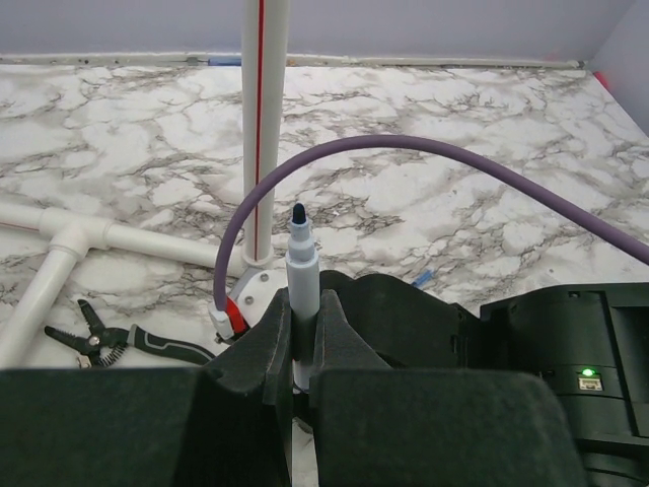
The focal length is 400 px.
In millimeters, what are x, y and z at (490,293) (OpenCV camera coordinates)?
(201, 56, 491)

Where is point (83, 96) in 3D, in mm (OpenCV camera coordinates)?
(-339, -210, 546)

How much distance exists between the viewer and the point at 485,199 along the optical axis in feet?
1.888

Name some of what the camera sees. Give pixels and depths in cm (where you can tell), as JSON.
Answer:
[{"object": "T-joint", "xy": [70, 240], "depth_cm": 39.7}, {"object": "purple cable", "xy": [438, 146]}, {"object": "pen", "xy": [302, 266], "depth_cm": 10.5}]

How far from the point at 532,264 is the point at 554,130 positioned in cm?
31.1

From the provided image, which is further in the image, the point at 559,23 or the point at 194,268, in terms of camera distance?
the point at 559,23

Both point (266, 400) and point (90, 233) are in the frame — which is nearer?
point (266, 400)

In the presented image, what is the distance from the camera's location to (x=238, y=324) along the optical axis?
25.0cm

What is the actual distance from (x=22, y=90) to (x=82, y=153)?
5.77 inches

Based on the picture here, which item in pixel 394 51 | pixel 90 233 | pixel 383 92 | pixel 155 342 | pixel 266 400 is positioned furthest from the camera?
pixel 394 51

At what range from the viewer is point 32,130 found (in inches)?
19.70

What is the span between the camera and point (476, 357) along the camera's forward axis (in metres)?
0.190

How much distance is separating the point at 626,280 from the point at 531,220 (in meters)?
0.147

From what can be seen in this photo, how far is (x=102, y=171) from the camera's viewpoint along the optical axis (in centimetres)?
48.6

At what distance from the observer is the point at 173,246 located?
42.3 centimetres

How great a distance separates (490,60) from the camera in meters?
0.786

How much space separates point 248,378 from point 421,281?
426 millimetres

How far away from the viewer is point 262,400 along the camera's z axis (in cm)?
6.2
